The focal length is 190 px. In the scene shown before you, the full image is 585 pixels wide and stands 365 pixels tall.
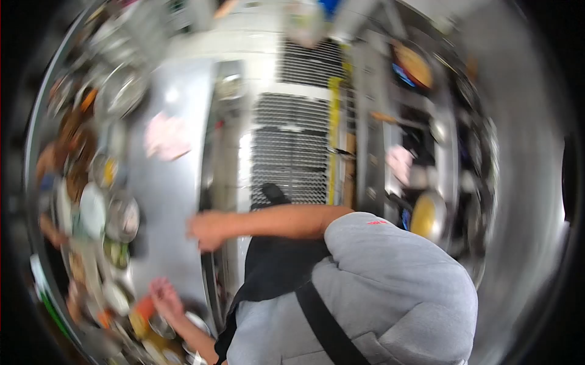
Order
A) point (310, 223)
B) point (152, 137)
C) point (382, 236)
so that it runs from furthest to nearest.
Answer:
point (152, 137)
point (310, 223)
point (382, 236)

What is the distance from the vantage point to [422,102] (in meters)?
0.755

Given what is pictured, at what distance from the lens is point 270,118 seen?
4.490 feet

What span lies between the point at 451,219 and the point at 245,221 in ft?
3.113

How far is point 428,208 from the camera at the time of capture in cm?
66.0

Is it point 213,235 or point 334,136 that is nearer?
point 213,235

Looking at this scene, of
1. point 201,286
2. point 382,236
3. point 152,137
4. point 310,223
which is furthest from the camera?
point 201,286

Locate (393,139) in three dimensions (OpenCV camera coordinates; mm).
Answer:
(432, -166, 696)

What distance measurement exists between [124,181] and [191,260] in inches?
14.32

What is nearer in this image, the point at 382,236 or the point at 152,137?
the point at 382,236

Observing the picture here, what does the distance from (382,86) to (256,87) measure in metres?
0.961

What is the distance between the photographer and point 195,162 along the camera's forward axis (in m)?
0.520

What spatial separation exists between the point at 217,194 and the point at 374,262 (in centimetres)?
97.9

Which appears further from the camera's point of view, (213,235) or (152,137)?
(152,137)

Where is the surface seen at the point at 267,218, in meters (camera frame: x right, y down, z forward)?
(-0.050, 0.084, 0.382)

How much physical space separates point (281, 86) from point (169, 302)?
151.9 cm

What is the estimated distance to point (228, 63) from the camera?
2.524ft

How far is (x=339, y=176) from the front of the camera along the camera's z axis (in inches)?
53.81

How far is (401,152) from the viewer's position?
682 millimetres

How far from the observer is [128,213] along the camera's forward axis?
451 millimetres

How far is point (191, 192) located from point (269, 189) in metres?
0.863

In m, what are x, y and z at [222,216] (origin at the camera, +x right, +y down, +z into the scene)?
(-0.159, 0.089, 0.410)

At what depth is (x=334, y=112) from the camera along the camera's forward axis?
4.548 feet
